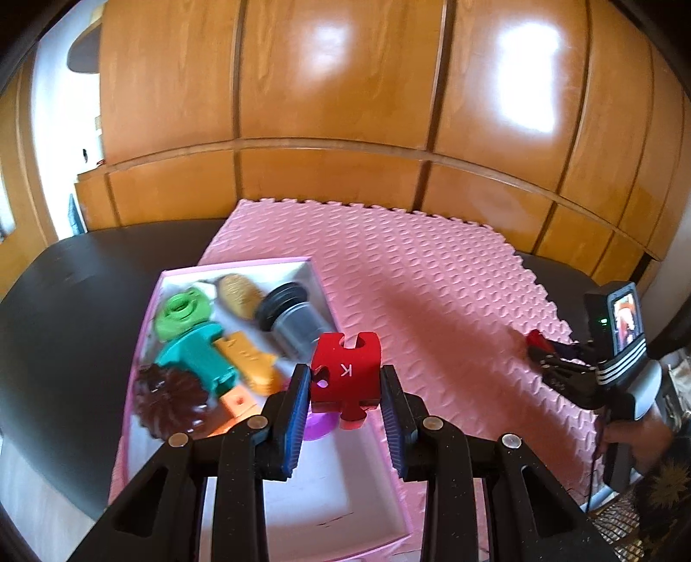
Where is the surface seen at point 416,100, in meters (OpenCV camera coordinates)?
(0.139, -0.382, 0.384)

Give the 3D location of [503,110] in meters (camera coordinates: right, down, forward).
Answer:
(0.335, -0.401, 0.373)

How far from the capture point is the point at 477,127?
1.346 ft

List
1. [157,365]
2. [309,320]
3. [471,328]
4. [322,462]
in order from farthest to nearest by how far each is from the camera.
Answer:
[471,328] > [309,320] > [322,462] > [157,365]

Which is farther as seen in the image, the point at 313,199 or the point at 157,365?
the point at 313,199

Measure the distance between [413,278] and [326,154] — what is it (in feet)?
0.996

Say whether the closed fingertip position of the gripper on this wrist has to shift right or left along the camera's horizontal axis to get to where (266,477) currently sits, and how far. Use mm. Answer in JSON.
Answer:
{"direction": "left", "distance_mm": 23}

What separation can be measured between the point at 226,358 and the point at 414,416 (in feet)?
0.576

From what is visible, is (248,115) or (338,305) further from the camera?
(248,115)

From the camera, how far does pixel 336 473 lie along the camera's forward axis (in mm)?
171

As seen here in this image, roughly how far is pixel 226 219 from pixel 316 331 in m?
0.458

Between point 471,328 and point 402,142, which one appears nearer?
point 471,328

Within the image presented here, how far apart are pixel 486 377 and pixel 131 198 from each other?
2.629 feet

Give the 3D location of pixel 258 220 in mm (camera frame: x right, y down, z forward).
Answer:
(-152, -144, 441)

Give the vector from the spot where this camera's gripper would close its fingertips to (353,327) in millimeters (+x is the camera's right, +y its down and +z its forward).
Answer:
(11, -7, 158)

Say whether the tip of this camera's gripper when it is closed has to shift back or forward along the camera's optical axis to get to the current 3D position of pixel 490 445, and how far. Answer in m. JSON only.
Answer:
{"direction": "back", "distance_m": 0.062}

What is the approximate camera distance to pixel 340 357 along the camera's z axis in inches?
4.86

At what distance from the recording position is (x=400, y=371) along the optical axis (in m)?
0.253

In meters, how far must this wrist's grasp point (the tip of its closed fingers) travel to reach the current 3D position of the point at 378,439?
0.101

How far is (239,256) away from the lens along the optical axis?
0.360 meters

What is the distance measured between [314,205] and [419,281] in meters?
0.276

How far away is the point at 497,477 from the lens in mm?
58

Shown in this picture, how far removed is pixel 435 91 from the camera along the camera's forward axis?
367 millimetres

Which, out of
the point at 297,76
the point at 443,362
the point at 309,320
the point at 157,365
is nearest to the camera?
the point at 157,365

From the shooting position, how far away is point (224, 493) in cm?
4.7

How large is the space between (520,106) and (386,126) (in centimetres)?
31.8

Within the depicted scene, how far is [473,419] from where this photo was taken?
0.216 m
